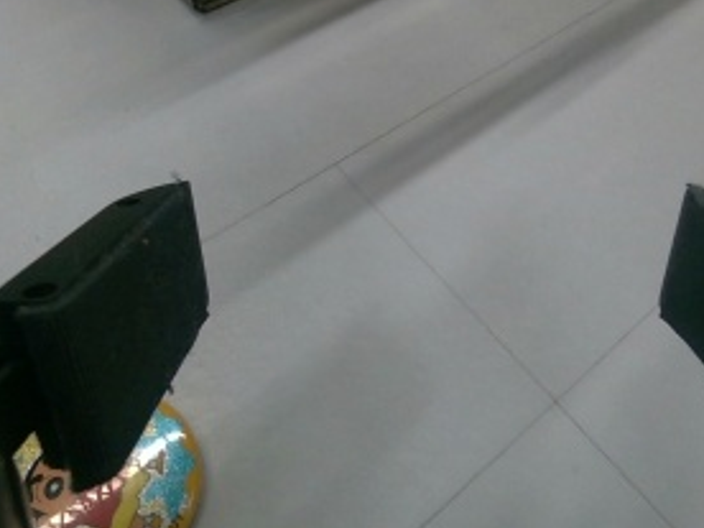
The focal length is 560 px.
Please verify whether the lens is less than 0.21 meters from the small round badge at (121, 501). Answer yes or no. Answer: yes
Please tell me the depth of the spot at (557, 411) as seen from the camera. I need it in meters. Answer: Roughly 0.134 meters from the viewpoint.
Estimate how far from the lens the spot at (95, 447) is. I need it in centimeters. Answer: Approximately 7.2 centimeters.
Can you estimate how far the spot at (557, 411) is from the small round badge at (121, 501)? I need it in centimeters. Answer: 10.2 centimeters or so.
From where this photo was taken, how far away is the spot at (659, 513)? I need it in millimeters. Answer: The camera is 123 millimeters from the spot at (659, 513).
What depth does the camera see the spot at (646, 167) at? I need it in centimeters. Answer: 17.1 centimeters from the camera.
